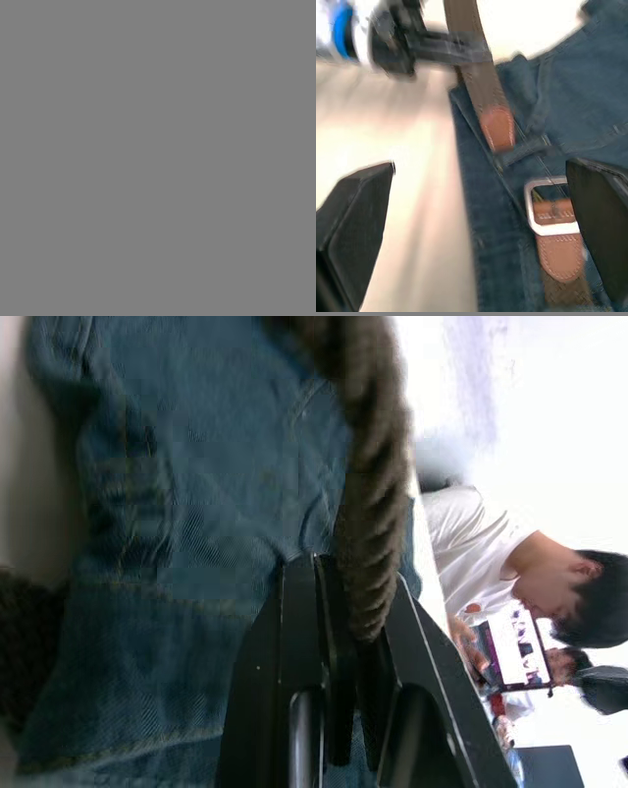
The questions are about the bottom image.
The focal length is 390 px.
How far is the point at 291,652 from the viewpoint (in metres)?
0.06

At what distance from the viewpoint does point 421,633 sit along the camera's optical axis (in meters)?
0.07

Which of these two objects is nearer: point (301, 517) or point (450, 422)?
point (301, 517)

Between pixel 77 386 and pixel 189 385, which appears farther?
pixel 189 385

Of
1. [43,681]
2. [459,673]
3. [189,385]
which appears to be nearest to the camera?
[459,673]

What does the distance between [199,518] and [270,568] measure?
4.4 cm

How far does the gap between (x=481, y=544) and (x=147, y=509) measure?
0.86 metres

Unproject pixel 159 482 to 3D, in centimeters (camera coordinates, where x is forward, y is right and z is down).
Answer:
(11.9, -4.6, -2.0)

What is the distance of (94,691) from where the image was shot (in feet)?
0.29

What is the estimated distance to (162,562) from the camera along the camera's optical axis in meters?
0.12

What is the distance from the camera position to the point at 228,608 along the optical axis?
13.2 centimetres

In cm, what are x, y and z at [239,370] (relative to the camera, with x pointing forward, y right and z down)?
(19.9, -3.6, -9.2)

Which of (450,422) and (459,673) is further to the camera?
(450,422)

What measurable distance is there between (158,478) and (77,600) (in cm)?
4.4

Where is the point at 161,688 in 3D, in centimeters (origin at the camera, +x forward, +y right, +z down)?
(10.2, -3.9, 3.7)

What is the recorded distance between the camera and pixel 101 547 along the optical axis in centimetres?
10.2

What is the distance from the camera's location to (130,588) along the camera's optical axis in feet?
0.34

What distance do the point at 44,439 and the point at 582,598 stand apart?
1.00 meters

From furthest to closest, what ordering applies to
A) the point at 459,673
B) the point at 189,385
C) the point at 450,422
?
the point at 450,422 → the point at 189,385 → the point at 459,673

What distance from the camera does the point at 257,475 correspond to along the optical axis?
0.621ft

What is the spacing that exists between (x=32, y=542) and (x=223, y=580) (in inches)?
2.24

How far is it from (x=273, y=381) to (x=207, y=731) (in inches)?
7.58

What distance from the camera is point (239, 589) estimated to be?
5.61 inches
